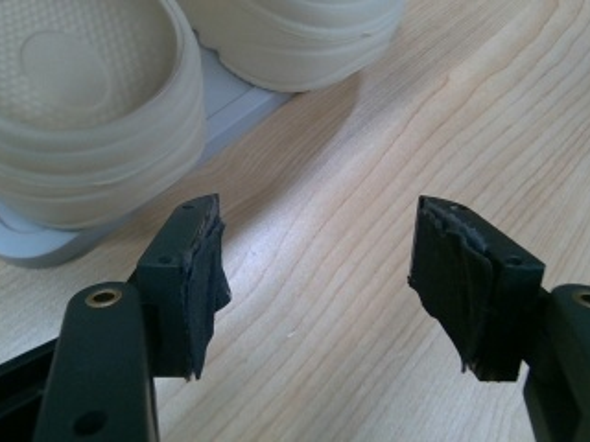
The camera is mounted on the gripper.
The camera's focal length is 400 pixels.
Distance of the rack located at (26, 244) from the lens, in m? The camera is 0.137 m from the rack located at (26, 244).
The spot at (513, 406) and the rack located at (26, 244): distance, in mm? Somewhere around 194 mm.
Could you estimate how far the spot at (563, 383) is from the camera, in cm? It's 6.7 cm away.
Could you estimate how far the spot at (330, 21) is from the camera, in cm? Somewhere near 14.9 cm.
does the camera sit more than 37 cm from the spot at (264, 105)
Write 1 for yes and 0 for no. 0
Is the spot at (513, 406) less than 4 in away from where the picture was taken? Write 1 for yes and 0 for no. 0
